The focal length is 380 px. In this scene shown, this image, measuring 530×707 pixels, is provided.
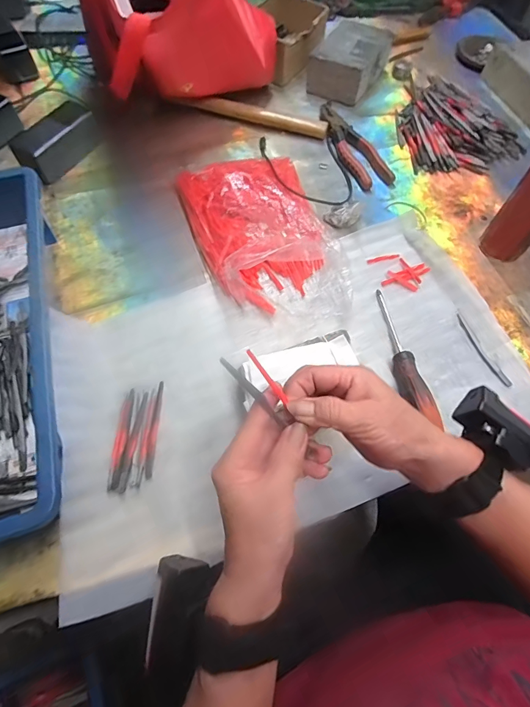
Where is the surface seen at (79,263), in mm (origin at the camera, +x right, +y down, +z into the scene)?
(-245, -119, 503)

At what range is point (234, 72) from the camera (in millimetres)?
588

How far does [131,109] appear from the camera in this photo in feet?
2.10

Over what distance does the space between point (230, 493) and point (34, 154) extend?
0.56 meters

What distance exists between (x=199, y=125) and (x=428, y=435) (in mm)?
617

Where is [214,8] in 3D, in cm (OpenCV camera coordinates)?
(-6.4, -43.5, 48.0)

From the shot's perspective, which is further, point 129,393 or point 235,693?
point 129,393

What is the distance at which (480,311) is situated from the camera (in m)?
0.48

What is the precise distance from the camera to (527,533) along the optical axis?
0.885 feet

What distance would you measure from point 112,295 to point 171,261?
0.09 meters

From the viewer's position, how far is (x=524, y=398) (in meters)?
0.42

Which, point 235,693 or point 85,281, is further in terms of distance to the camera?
point 85,281

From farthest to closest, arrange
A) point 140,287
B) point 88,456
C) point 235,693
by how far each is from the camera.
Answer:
point 140,287 > point 88,456 > point 235,693

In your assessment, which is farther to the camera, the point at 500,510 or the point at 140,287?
the point at 140,287

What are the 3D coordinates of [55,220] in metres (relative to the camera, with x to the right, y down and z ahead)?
(-0.292, -0.186, 0.531)

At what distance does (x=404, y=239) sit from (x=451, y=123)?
0.844 feet

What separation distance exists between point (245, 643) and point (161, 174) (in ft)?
1.98

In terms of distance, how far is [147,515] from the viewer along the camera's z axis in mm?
367

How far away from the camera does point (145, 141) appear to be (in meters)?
0.62

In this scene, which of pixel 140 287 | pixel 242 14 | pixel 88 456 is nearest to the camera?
pixel 88 456

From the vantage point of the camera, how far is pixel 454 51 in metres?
0.77

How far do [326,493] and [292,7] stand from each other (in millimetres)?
917

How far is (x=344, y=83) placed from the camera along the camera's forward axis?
648 mm
